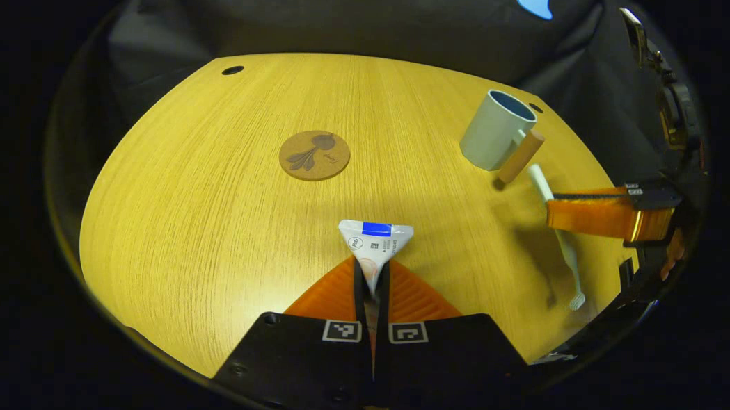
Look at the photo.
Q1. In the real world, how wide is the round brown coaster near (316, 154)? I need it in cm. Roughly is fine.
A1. 7 centimetres or so.

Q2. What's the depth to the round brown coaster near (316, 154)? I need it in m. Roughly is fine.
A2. The depth is 0.22 metres.

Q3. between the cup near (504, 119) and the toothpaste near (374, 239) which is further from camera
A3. Farther: the cup

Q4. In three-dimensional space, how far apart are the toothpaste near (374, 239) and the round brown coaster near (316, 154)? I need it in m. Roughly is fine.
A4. That's roughly 0.13 metres.

